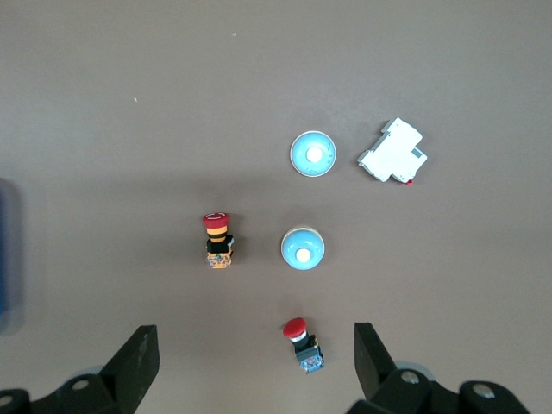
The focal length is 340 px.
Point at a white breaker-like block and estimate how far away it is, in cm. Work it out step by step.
Pixel: (395, 157)
Edge pixels: (377, 179), (416, 130)
Size in pixels = sqrt((416 - 377)^2 + (179 - 130)^2) = 63 px
Real size: about 8.0 cm
Depth = focal length * real size / size in pixels = 340 * 8.0 / 63 = 43.2 cm
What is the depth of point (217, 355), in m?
0.546
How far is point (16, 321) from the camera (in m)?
0.551
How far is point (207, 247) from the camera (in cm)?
49.1
